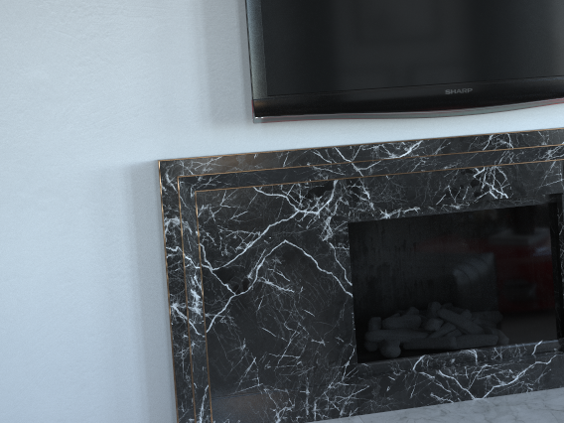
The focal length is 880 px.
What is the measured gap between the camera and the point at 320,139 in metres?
2.49

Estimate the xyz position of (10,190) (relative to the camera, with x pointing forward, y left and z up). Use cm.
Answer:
(236, 72, 6)

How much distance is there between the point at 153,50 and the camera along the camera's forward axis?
2.38 m

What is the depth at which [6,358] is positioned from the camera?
2403 mm

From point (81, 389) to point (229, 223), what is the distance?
598 mm

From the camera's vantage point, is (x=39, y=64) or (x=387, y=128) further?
(x=387, y=128)

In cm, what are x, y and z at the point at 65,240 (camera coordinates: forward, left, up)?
(240, 59, -8)

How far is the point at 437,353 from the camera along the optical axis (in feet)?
8.62

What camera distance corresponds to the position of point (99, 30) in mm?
2350

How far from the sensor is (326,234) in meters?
2.49

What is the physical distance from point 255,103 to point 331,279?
0.55 meters

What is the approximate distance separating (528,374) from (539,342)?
0.35ft

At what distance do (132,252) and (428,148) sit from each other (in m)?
0.87

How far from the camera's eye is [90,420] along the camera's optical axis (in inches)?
96.8

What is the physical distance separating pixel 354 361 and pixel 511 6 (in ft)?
3.59

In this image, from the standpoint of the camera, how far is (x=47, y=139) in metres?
2.36

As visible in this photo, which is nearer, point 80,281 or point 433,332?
point 80,281

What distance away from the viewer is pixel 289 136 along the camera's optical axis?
2471 millimetres

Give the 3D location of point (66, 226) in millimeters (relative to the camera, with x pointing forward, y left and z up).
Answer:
(2391, 582, -40)

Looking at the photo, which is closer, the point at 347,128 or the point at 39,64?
the point at 39,64

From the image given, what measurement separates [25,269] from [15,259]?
0.12 feet
